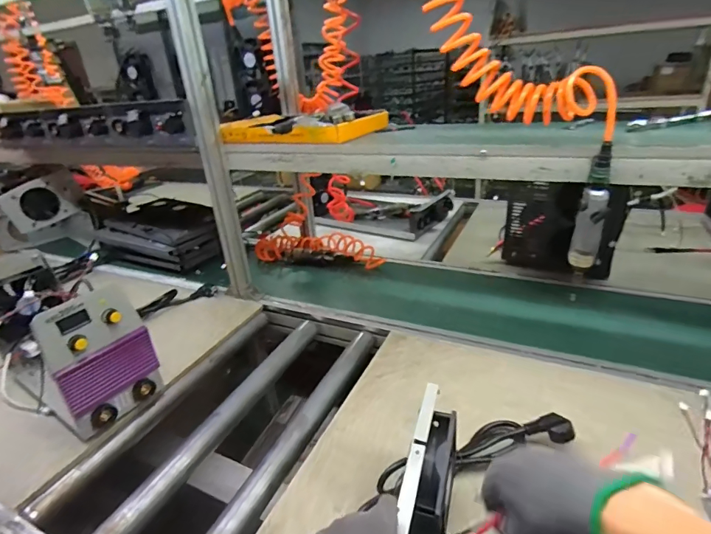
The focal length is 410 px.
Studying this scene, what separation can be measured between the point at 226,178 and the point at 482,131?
61.4cm

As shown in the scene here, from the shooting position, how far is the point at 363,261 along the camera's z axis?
4.033 feet

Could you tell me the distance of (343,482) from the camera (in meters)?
0.61

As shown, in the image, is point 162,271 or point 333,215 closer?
point 162,271

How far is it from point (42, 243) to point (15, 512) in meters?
1.32

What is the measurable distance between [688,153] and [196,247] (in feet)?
3.94

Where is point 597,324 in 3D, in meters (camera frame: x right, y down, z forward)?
(0.583, 0.137, 0.991)

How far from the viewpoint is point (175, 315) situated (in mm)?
1090

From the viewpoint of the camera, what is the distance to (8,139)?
4.191 ft

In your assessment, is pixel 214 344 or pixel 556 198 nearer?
pixel 214 344

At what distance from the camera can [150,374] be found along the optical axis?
78.7cm

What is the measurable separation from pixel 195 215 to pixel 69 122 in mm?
511

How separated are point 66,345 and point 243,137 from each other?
558 mm

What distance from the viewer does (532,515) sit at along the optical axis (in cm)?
29.8

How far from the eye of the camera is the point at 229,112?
1434 mm

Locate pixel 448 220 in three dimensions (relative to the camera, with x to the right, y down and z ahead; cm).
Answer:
(35.3, -17.6, 157.1)

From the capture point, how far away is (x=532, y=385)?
2.523ft

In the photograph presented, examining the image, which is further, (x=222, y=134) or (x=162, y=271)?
(x=162, y=271)

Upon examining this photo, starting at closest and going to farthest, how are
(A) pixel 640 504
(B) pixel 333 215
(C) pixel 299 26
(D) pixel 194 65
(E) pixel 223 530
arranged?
(A) pixel 640 504
(E) pixel 223 530
(D) pixel 194 65
(C) pixel 299 26
(B) pixel 333 215

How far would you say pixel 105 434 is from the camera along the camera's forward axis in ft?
2.38

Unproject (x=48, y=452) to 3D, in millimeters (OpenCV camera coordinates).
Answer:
(-519, 313, 696)

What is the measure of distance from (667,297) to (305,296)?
3.206 ft

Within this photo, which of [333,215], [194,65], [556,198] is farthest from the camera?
[333,215]
